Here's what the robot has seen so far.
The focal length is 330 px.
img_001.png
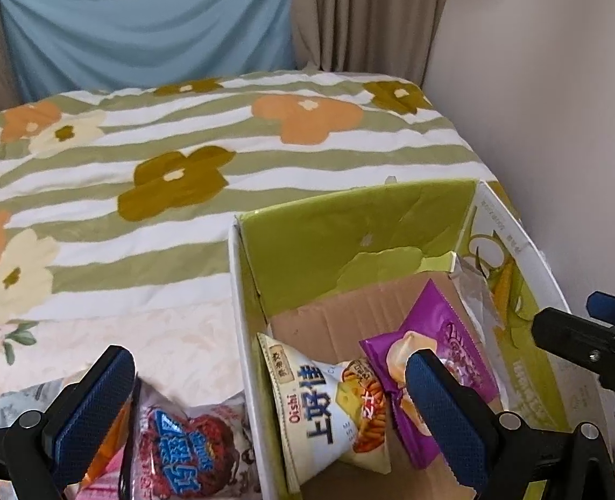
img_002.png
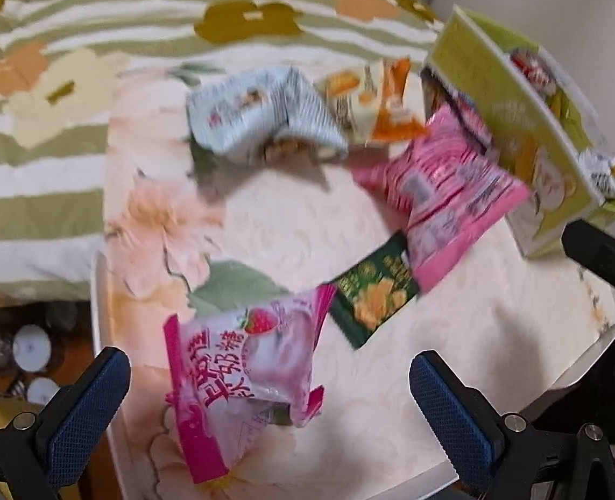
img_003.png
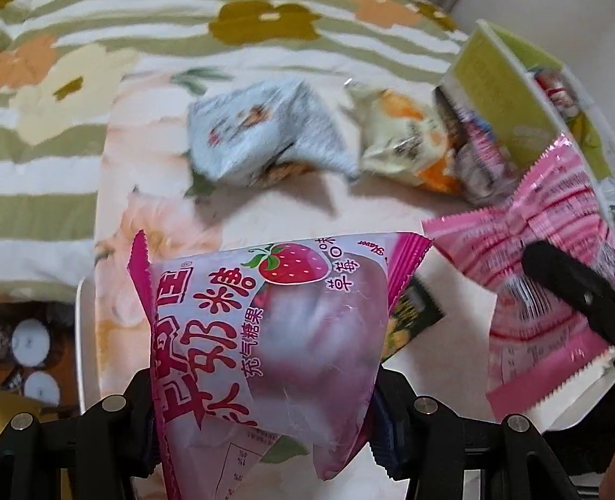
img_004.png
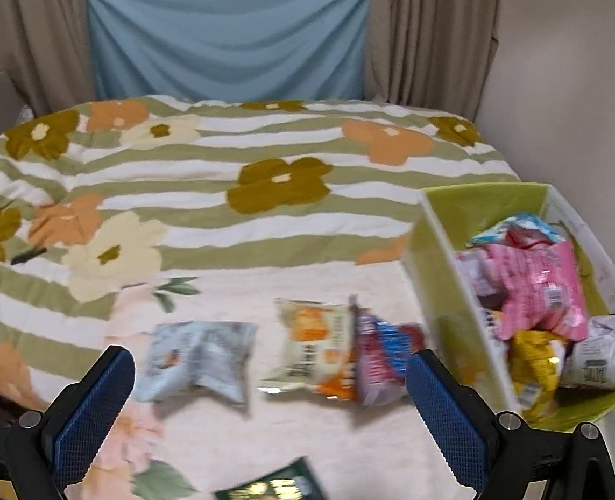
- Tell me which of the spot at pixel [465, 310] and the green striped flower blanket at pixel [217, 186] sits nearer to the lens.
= spot at pixel [465, 310]
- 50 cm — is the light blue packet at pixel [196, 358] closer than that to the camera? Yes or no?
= yes
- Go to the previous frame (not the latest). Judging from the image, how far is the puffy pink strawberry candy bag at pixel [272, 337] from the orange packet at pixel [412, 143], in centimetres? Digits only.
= 21.9
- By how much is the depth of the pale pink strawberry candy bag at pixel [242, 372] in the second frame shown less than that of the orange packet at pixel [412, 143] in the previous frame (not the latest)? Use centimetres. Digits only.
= 8.8
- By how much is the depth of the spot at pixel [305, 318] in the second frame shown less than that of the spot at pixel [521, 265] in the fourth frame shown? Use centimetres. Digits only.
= 12.1
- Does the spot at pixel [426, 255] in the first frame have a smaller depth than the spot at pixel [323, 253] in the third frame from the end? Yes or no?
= no
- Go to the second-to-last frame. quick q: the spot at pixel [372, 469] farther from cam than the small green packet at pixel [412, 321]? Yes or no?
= no
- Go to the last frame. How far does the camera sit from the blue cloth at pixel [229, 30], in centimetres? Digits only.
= 119.3
